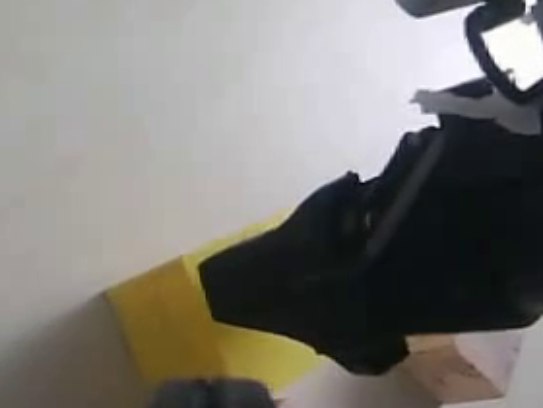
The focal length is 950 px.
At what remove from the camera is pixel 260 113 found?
1.553 feet

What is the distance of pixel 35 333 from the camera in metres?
0.37

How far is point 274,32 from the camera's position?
0.49m

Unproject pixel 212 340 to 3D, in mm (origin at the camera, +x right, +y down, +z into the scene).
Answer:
(-21, 49, 344)

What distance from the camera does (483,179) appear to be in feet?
0.81

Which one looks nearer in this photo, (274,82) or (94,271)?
(94,271)

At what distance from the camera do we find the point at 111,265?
0.40 meters

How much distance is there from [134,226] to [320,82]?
0.15 m

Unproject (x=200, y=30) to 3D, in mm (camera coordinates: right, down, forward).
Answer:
(-35, -85, 464)

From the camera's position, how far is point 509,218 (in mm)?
246

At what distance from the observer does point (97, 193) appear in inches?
15.89

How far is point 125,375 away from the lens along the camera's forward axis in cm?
38.8

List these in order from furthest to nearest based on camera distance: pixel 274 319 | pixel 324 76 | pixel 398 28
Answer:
pixel 398 28, pixel 324 76, pixel 274 319

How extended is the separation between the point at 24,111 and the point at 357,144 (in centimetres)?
18.9

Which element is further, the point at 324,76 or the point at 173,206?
the point at 324,76

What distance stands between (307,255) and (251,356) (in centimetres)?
8.3

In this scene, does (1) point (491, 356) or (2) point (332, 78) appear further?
(2) point (332, 78)

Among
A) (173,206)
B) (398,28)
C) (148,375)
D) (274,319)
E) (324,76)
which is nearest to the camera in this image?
(274,319)

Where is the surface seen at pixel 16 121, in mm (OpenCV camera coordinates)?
(-106, -34, 389)

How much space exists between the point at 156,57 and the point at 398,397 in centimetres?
20.3

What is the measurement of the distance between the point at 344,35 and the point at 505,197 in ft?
0.97

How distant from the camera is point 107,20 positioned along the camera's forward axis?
43.2 cm

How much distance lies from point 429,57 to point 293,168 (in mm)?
137
